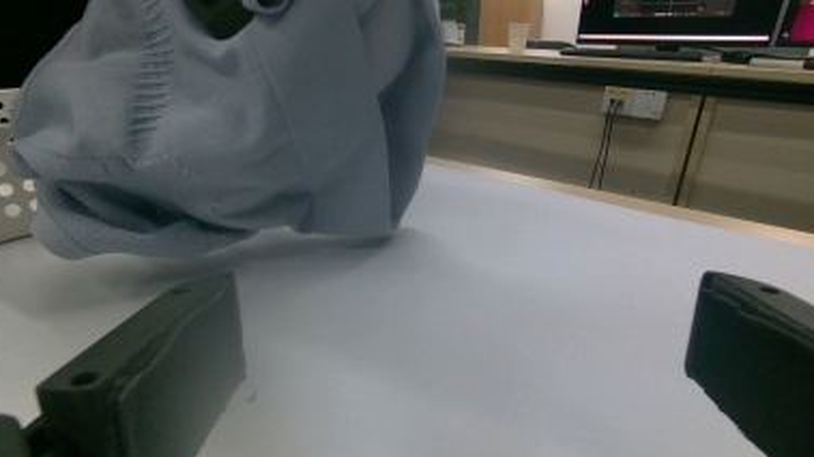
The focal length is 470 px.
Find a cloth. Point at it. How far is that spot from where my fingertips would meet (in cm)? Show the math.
Where the fingertips would meet: pixel (459, 284), depth ≈ 11.2 cm
Cloth: pixel (237, 129), depth ≈ 23.8 cm
Forward = object depth - fingertip depth = 23.8 - 11.2 = 12.6 cm
Right of the fingertips ≈ -10.3 cm
Down from the fingertips ≈ -7.2 cm
Distance = sqrt(forward^2 + right^2 + down^2) = sqrt(12.6^2 + (-10.3)^2 + (-7.2)^2) = 17.8 cm
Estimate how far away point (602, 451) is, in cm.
18.8
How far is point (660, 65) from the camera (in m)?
1.247
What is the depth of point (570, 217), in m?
0.417
